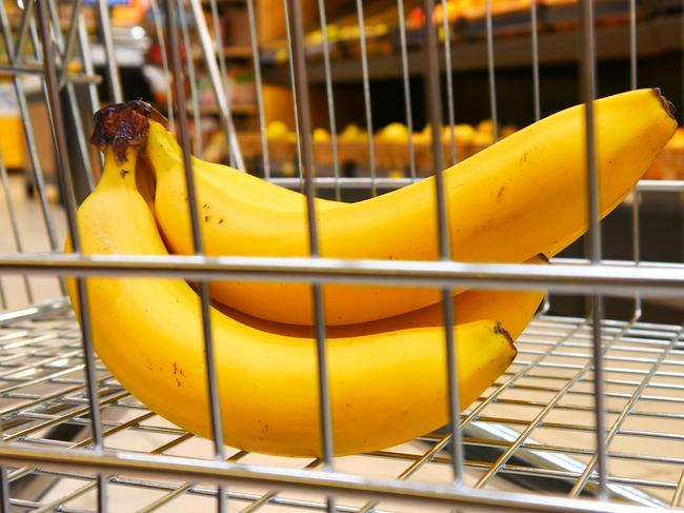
(1) How far is the banana at (402, 220) located from the bunch of bananas at (358, 317) in millimeters? Answer in JSON.
Solution: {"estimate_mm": 42}
(2) What is the depth value of the banana at (402, 220) in millimeters? Answer in JSON.
Solution: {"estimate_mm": 434}
(3) Find the distance between pixel (279, 432) and the camera. (in millimeters) Answer in JSON.
Solution: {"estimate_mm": 426}
(4) does the bunch of bananas at (358, 317) sit further than 1000 millimeters away from the lens
Answer in JSON.
Solution: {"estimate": false}
